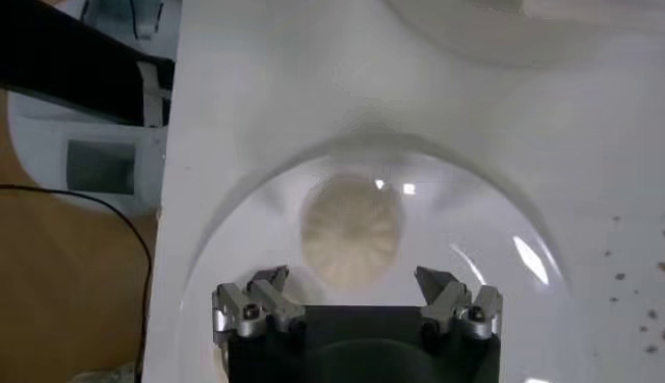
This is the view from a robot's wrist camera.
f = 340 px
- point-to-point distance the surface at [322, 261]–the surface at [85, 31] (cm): 74.1
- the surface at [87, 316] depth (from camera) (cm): 104.5
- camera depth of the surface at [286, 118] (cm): 30.5
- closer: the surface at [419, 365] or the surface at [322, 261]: surface at [419, 365]
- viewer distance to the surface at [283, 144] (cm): 30.3
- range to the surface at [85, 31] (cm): 68.4
